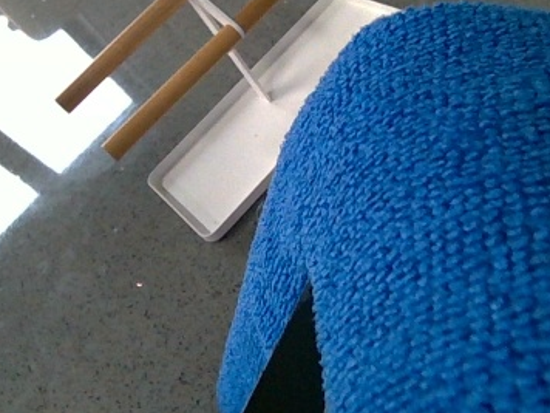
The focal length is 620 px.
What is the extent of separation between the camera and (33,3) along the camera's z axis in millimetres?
980

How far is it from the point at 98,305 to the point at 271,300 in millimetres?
441

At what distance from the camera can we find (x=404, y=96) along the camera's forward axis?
8.0cm

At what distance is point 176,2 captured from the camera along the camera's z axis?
447 millimetres

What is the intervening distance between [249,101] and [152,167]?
0.362 feet

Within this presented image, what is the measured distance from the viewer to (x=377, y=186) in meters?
0.075

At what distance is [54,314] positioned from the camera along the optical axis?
53.0cm

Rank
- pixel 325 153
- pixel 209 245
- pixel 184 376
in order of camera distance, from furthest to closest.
pixel 209 245 → pixel 184 376 → pixel 325 153

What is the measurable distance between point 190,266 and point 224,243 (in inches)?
1.28

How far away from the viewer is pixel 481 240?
0.064 meters

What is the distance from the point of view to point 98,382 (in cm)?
46.4

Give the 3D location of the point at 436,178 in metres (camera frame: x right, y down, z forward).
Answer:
(0.018, -0.003, 0.070)

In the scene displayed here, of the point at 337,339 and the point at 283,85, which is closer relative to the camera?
the point at 337,339

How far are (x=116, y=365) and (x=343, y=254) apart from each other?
1.387ft

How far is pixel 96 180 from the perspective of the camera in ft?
1.985

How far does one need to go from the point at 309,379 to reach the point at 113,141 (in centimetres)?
37.6

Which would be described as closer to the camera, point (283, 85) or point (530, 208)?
point (530, 208)

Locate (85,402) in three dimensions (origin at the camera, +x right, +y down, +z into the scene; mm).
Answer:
(-137, 141, 461)

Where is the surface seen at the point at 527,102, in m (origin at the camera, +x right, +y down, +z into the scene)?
(0.030, -0.012, 0.072)

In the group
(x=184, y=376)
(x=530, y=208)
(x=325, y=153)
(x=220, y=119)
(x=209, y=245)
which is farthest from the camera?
(x=220, y=119)

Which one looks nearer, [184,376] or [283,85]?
[184,376]

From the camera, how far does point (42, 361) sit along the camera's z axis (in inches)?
19.92

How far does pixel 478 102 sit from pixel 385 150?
13mm
